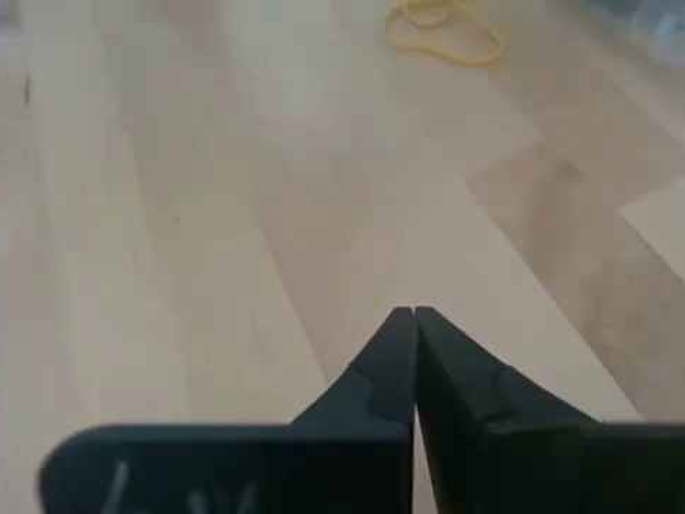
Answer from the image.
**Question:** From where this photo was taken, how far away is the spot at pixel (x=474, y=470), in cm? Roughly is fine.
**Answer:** Roughly 6 centimetres from the viewpoint.

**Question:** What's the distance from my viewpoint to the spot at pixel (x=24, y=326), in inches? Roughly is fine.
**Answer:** About 9 inches.

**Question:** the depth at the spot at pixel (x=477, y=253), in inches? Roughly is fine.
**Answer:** Maybe 8 inches.

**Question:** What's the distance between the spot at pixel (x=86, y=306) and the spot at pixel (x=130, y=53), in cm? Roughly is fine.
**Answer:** About 18 centimetres, straight-line.

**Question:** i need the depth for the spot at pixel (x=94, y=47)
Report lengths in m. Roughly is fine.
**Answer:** Roughly 0.32 metres.

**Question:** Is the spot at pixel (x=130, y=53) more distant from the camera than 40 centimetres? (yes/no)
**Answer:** No.

